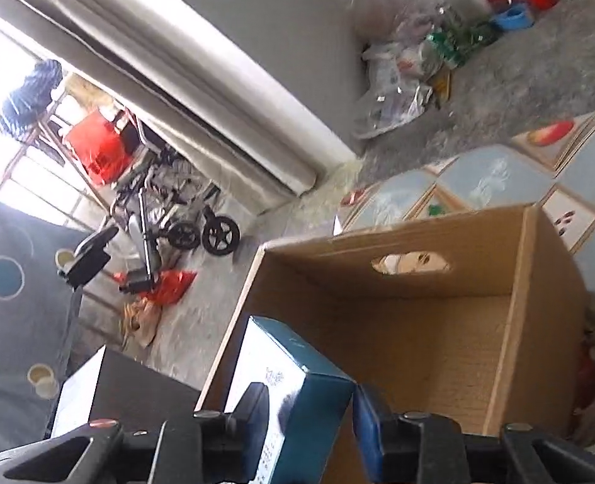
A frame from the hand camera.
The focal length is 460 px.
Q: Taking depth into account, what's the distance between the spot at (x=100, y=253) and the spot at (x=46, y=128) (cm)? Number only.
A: 69.9
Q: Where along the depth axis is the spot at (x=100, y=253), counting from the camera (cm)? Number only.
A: 183.3
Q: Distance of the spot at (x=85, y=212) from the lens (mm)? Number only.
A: 2330
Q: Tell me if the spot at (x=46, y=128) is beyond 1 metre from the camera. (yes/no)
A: Yes
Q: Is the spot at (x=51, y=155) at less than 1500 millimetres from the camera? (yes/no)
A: No
